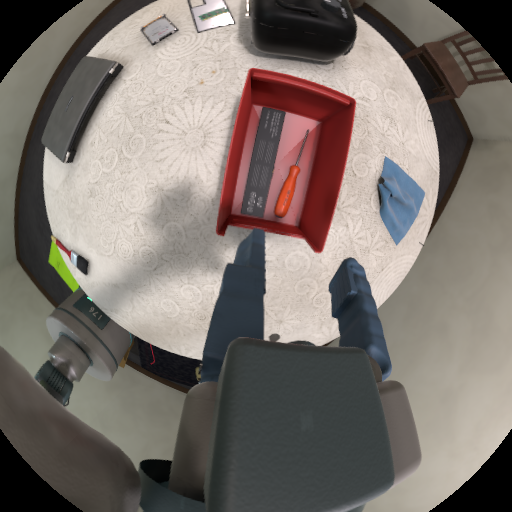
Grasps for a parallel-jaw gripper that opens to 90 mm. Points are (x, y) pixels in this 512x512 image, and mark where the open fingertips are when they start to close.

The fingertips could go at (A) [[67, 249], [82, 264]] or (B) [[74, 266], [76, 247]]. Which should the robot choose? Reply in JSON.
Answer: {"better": "B", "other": "too_narrow"}

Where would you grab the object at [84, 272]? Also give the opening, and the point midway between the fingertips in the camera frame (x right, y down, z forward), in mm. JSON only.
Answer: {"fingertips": [[74, 244], [75, 269]], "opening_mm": 89, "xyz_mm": [-536, 3, 365]}

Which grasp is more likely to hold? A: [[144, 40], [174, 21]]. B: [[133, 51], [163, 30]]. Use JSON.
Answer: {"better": "A", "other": "finger_hits_object"}

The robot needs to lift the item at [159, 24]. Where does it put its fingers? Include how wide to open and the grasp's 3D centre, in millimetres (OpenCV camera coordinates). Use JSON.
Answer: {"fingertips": [[142, 39], [174, 20]], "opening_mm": 90, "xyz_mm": [-232, -538, 147]}

